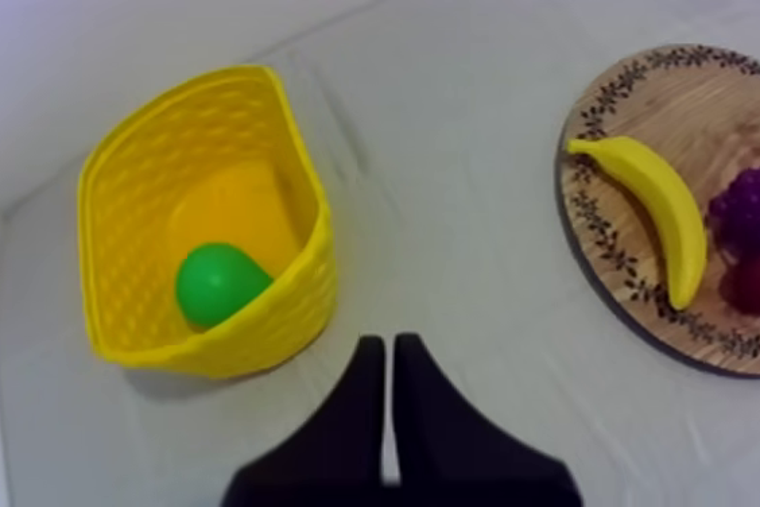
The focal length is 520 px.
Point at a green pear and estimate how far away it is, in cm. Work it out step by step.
Pixel: (218, 283)
Opposite edges: (180, 308), (247, 255)
Span in pixels = sqrt((247 - 180)**2 + (308 - 255)**2) = 85 px
Real span ~ 6.6 cm
Distance from the camera = focal length * real span / span in pixels = 520 * 6.6 / 85 = 40.4 cm
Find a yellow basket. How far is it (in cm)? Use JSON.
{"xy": [144, 162], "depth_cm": 41.3}
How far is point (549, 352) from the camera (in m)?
0.363
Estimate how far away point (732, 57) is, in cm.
41.5
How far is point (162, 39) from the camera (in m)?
0.495
